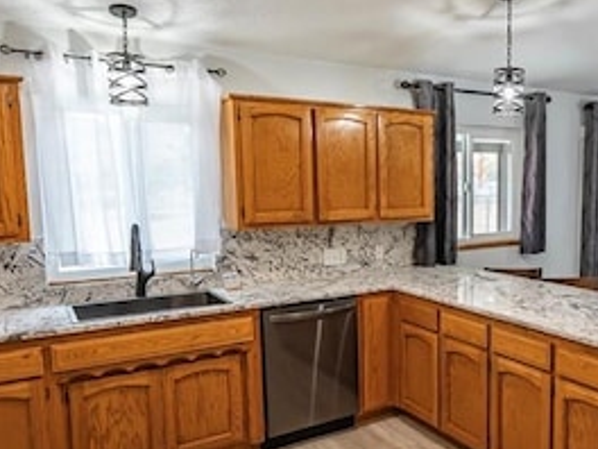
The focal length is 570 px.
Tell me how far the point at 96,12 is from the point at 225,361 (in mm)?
1904

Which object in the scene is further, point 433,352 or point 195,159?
point 195,159

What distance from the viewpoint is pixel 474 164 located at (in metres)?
4.74

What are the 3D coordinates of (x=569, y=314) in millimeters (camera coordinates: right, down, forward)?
(1293, 431, 2499)

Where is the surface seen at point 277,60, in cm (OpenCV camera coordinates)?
(-8, -110, 407)

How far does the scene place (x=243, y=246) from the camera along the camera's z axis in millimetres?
4022

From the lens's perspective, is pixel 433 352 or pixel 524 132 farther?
pixel 524 132

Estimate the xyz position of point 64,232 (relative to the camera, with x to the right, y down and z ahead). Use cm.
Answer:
(-120, 6, 361)

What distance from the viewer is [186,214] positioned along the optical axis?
3867mm

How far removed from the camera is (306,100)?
146 inches

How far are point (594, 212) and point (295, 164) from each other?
3.21 m

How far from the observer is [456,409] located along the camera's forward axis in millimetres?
3066

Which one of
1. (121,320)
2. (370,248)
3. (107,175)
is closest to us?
(121,320)

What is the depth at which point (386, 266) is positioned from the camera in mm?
4391

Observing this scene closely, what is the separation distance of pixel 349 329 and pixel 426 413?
687 millimetres

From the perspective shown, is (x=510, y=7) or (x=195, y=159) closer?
(x=510, y=7)

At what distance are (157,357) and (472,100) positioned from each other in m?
3.08

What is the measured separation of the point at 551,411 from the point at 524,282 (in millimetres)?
1231

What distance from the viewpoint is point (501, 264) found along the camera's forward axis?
4841 mm

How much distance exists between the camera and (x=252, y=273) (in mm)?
4045

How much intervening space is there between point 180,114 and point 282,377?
5.58ft

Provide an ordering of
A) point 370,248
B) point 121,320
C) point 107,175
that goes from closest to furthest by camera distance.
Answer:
point 121,320 < point 107,175 < point 370,248

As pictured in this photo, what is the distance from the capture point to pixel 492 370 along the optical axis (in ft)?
9.01
